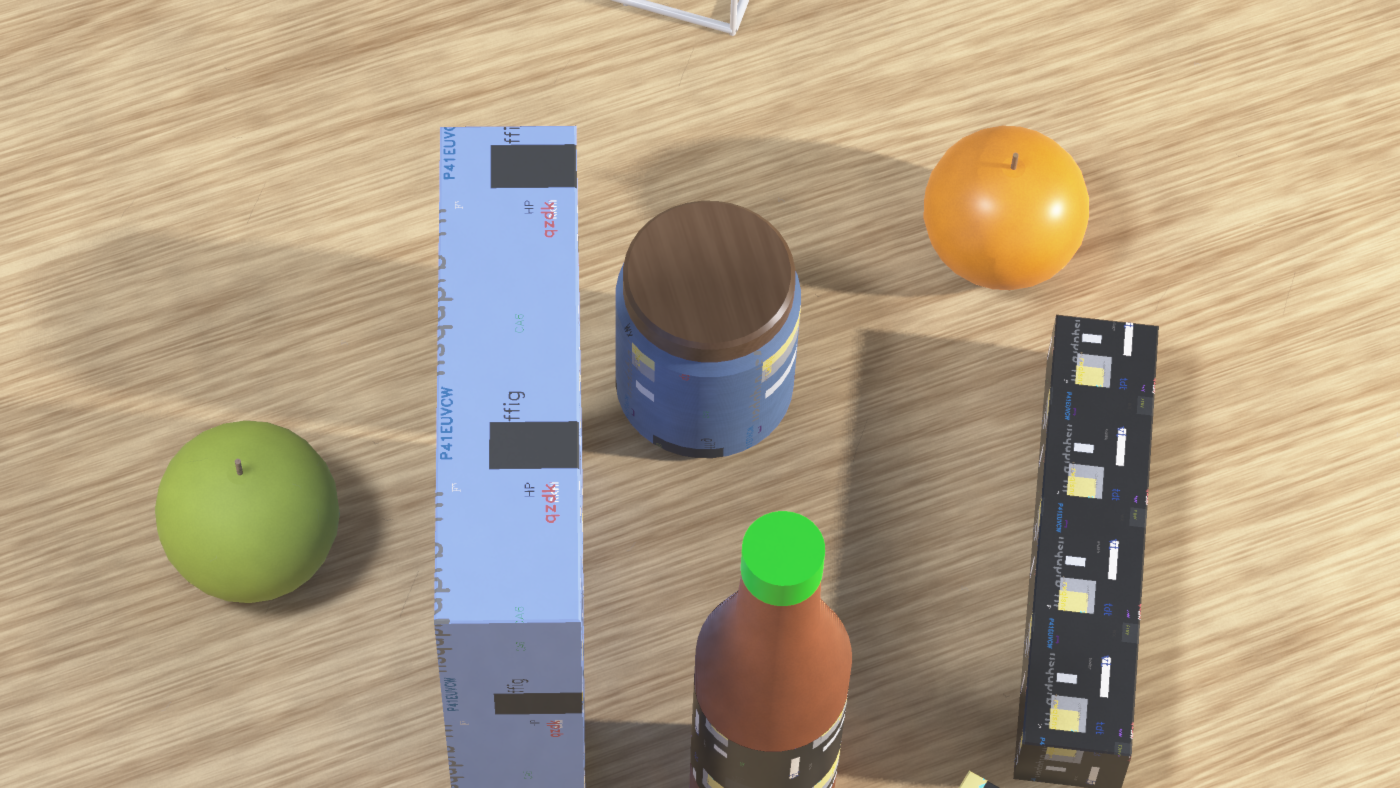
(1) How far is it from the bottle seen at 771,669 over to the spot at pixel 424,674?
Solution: They're about 0.2 m apart.
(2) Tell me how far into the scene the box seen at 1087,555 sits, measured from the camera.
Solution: 1.5 m, roughly.
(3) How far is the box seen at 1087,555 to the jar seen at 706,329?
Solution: Roughly 0.2 m in a straight line.
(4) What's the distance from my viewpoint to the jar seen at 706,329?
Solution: Depth: 1.5 m.
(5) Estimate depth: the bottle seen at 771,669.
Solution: The bottle seen at 771,669 sits about 1.4 m away.
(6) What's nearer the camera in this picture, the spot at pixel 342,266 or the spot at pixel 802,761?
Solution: Closer: the spot at pixel 802,761
